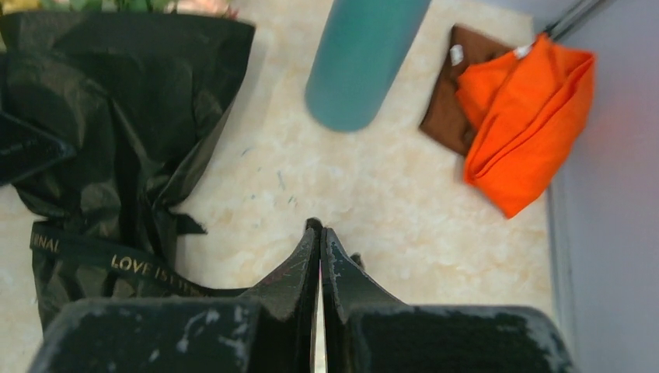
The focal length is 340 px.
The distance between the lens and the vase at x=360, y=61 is 31.6 cm.
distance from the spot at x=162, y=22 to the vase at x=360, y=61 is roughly 20.6 cm
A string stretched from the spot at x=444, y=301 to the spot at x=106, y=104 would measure 42.5 cm.
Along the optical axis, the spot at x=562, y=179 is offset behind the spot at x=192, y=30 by 17.2 cm.
